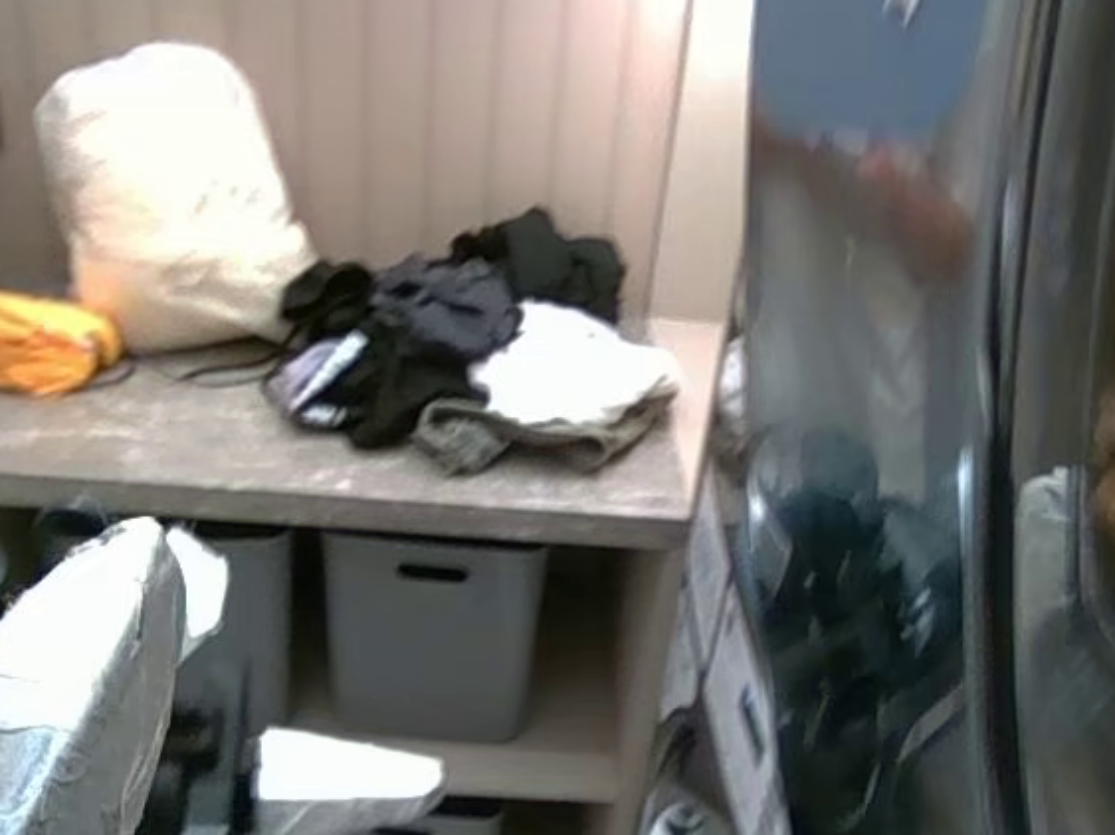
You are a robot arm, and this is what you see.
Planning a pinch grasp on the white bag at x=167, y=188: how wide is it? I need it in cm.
24.0 centimetres
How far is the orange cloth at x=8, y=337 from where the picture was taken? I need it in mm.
1321 millimetres
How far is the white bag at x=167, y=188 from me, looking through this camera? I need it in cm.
135.2 centimetres
